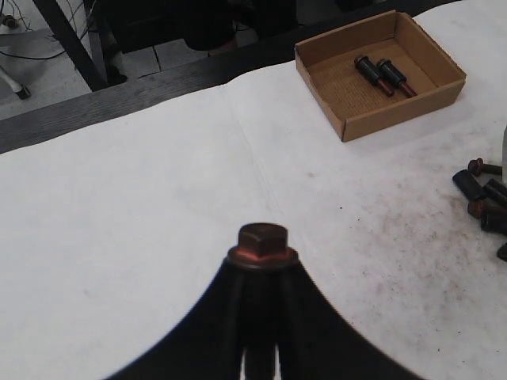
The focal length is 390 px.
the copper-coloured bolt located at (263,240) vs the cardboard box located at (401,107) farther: The cardboard box
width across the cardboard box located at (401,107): 17 centimetres
